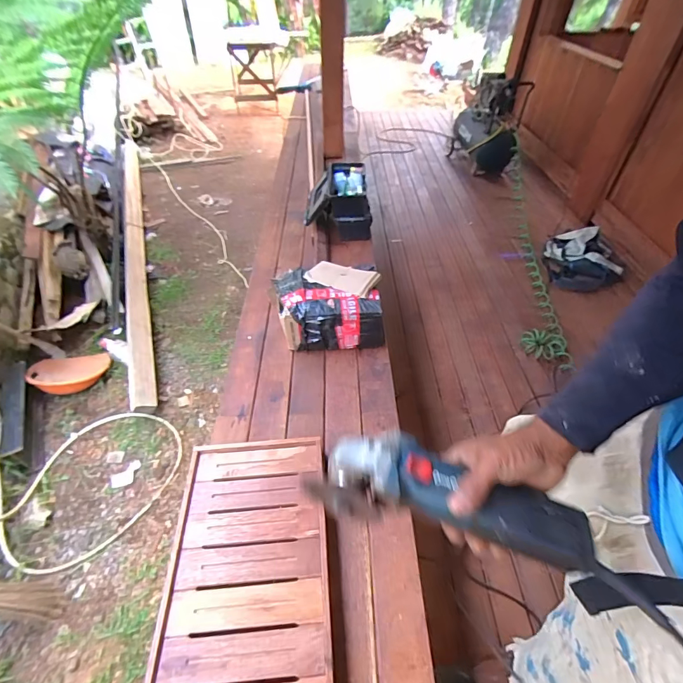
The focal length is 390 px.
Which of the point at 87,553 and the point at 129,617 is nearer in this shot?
the point at 129,617

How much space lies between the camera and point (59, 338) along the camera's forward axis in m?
2.018

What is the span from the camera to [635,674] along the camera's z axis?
0.399 meters

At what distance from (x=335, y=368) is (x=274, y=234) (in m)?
0.676

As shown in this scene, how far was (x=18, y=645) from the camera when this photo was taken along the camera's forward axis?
131.8 cm

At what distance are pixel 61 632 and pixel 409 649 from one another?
1.397 meters

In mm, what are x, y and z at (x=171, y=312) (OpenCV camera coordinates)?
(-1039, -182, 2386)

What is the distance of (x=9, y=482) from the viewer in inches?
63.56

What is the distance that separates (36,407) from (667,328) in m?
2.327

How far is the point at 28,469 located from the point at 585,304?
2.449 m

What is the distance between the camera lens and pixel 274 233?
4.799 feet

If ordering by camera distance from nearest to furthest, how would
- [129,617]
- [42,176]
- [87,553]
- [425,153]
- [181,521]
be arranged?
[181,521]
[129,617]
[87,553]
[42,176]
[425,153]

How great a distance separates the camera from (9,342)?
6.198 ft

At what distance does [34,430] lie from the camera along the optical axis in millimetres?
1832

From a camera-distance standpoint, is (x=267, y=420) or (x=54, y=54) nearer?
(x=267, y=420)

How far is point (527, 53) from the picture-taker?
2.214 metres

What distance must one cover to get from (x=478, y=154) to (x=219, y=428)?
2.198 meters

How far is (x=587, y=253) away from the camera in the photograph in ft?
5.846

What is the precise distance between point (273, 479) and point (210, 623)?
0.245 meters

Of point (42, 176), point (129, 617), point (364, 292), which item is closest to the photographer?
point (364, 292)

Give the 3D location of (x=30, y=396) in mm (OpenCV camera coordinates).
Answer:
(-1468, 255, 1852)

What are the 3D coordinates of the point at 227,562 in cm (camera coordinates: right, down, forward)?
(-19.8, 38.4, 68.5)

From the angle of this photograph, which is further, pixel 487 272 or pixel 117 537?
pixel 487 272
